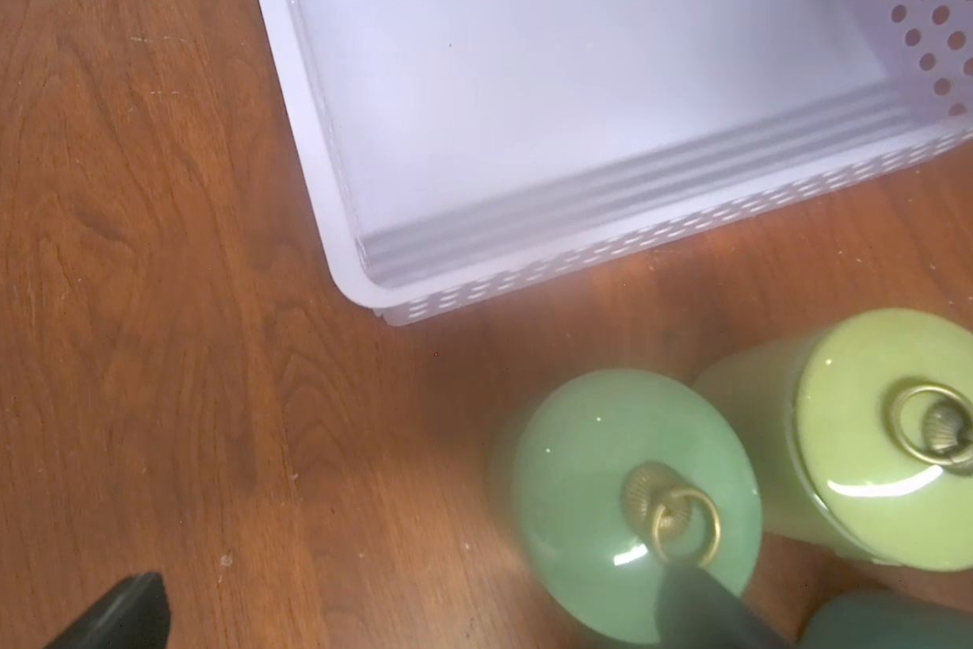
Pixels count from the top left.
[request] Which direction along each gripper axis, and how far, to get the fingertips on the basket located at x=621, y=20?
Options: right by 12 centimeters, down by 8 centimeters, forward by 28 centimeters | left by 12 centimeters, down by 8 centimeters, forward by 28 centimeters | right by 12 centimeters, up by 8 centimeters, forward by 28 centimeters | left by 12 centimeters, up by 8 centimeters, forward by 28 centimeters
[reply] right by 12 centimeters, up by 8 centimeters, forward by 28 centimeters
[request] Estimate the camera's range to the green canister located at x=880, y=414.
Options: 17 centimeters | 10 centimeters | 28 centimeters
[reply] 17 centimeters
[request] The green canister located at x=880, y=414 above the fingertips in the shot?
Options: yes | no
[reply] yes
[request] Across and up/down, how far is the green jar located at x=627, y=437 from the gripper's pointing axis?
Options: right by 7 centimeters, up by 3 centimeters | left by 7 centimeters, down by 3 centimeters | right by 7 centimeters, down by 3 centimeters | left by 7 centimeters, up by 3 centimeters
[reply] right by 7 centimeters, down by 3 centimeters
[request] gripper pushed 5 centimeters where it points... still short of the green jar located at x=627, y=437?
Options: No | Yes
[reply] Yes
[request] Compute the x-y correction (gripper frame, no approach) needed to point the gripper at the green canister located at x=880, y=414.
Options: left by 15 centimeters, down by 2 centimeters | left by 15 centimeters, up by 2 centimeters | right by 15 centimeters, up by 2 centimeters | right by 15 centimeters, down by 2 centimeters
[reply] right by 15 centimeters, down by 2 centimeters
